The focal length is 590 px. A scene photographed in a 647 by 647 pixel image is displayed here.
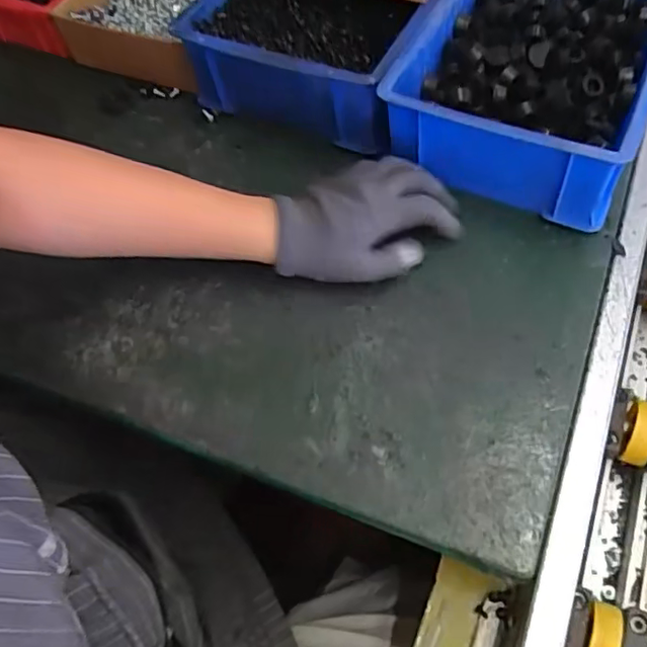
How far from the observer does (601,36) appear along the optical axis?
48.5 cm

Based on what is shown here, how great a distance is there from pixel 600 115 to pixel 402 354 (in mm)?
266

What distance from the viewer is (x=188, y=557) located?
21.91 inches

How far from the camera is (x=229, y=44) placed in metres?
0.504

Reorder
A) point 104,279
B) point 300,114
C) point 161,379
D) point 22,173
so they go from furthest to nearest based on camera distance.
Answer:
point 300,114
point 104,279
point 161,379
point 22,173

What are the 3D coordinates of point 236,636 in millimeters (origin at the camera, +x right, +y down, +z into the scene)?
(-70, 256, 492)

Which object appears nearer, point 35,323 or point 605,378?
point 605,378

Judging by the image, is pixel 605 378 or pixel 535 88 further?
pixel 535 88

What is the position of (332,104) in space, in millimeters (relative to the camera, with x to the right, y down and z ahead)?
(9, -186, 502)

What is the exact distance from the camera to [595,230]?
460 millimetres

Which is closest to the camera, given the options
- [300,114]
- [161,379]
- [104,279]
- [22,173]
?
[22,173]

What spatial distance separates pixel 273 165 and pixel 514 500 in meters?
0.350

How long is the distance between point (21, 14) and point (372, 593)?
0.669 m

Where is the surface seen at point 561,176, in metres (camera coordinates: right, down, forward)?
(0.180, -0.111, 0.427)

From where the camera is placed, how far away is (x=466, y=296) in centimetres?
44.2

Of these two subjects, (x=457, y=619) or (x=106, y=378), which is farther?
(x=106, y=378)

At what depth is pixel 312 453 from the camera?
1.297ft

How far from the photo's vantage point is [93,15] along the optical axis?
0.628 m

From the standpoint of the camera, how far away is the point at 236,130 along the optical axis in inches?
22.27

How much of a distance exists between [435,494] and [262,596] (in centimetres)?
23.7

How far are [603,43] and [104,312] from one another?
46.9cm

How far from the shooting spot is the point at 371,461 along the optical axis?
1.274 ft

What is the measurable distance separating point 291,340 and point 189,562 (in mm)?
254
